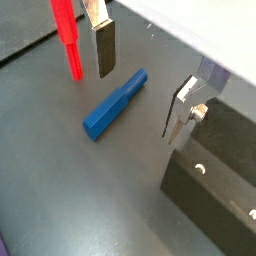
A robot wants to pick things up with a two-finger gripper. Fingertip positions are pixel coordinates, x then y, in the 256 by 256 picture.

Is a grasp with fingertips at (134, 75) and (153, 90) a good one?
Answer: No

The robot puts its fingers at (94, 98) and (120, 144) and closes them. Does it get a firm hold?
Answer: Yes

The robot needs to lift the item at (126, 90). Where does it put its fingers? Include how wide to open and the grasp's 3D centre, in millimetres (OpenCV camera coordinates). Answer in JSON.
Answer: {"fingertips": [[98, 99], [127, 131]], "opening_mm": 54, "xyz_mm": [-16, -13, 192]}

